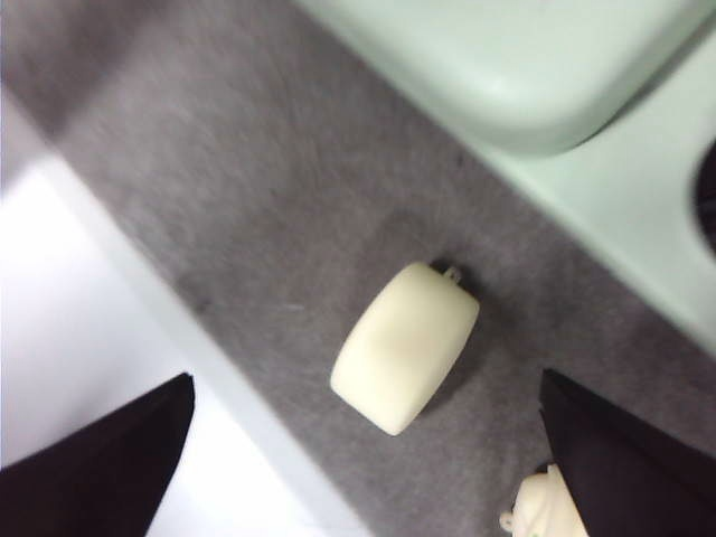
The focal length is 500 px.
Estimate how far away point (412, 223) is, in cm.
21.6
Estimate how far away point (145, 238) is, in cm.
25.8
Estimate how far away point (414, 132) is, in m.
0.218
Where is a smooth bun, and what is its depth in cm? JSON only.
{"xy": [406, 348], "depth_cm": 17.6}
